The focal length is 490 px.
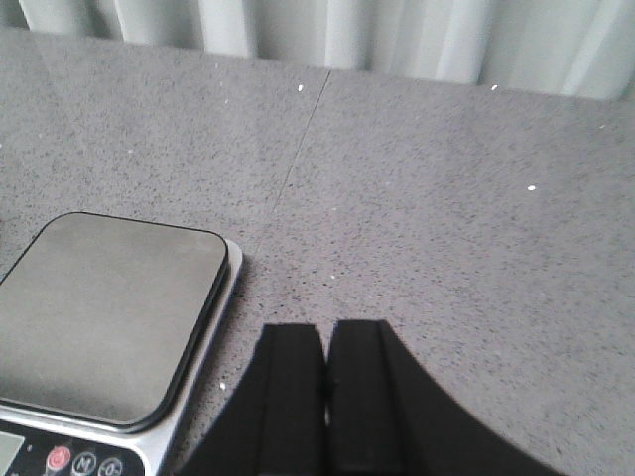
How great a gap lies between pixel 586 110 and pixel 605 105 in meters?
0.026

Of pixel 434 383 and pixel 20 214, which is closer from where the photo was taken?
pixel 434 383

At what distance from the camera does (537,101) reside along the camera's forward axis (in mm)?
541

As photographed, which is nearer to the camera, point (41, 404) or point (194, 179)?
point (41, 404)

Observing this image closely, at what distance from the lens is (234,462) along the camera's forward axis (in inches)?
2.67

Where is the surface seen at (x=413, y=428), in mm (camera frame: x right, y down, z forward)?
(14, 30, 72)

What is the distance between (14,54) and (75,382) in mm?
494

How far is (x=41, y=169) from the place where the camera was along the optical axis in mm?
451

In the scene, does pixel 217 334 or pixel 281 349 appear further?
pixel 217 334

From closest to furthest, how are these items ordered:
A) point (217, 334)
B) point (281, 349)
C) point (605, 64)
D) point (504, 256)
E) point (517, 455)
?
1. point (517, 455)
2. point (281, 349)
3. point (217, 334)
4. point (504, 256)
5. point (605, 64)

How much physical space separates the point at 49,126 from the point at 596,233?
51.8cm

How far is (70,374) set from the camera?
10.87 inches

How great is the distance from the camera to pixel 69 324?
0.298 metres

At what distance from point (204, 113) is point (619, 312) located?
41.4 centimetres

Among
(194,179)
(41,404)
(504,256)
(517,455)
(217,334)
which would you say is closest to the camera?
(517,455)

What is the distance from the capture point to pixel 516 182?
17.64 inches

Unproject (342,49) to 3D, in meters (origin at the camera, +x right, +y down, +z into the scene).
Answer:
(0.033, -0.206, 0.570)

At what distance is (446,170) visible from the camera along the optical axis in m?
0.459

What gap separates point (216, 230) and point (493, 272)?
221 millimetres

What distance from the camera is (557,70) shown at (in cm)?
55.6

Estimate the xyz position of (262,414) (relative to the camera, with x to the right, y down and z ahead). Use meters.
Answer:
(-0.008, 0.030, 0.079)

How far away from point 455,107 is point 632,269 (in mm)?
240

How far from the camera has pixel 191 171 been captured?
17.80 inches
